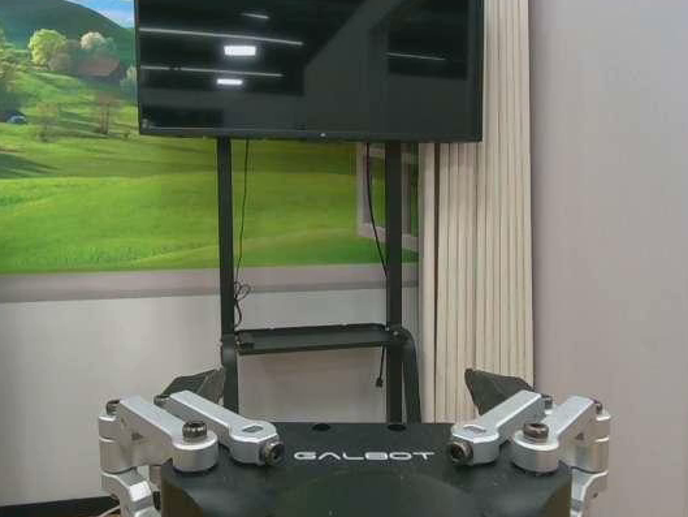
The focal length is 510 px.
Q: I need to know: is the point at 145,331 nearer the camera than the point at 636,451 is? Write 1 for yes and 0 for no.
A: 0
